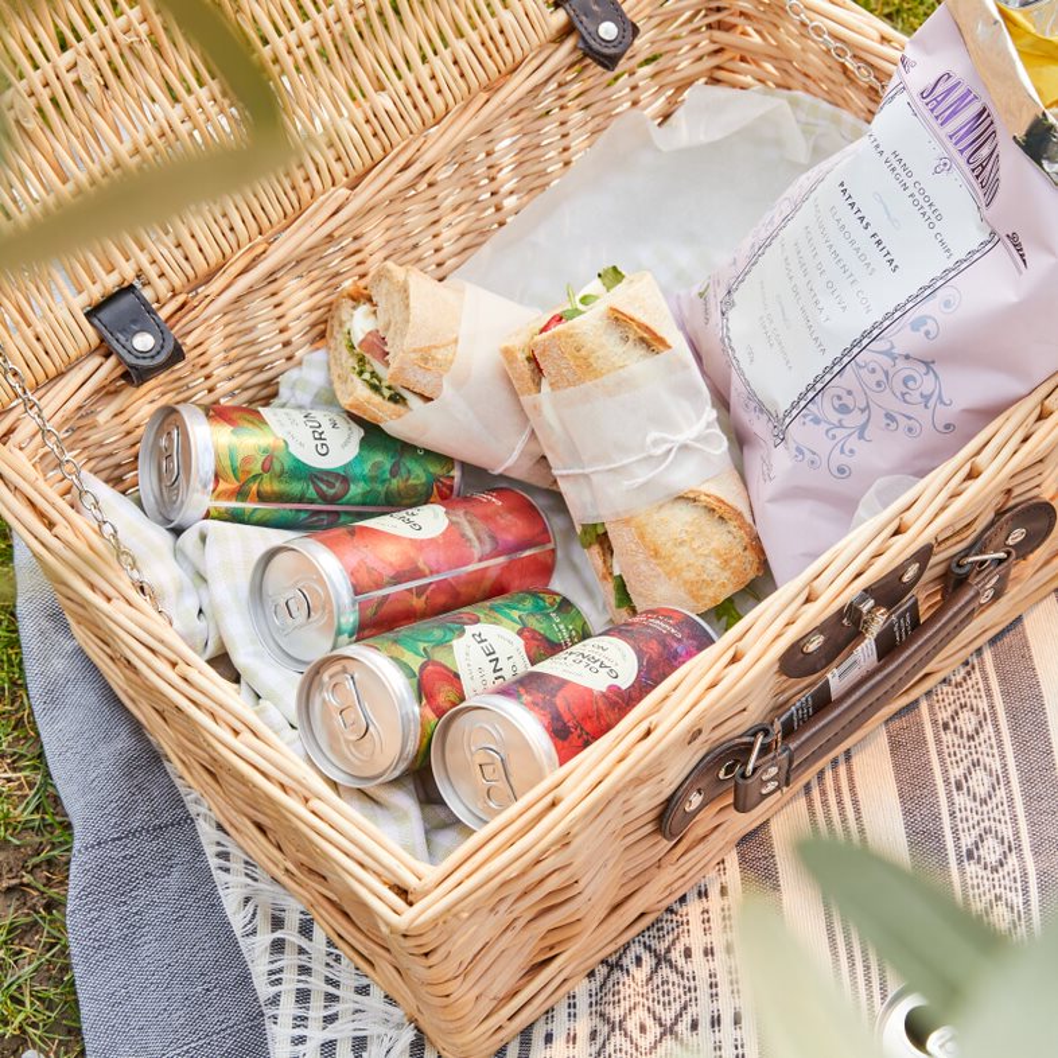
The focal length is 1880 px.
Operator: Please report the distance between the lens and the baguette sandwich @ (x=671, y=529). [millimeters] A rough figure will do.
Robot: Around 779 millimeters.
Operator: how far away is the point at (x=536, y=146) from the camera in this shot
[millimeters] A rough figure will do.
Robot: Around 889 millimeters.
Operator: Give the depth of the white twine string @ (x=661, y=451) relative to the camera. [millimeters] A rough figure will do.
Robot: Around 778 millimeters.
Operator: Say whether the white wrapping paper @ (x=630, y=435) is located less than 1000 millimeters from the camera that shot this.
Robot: Yes.
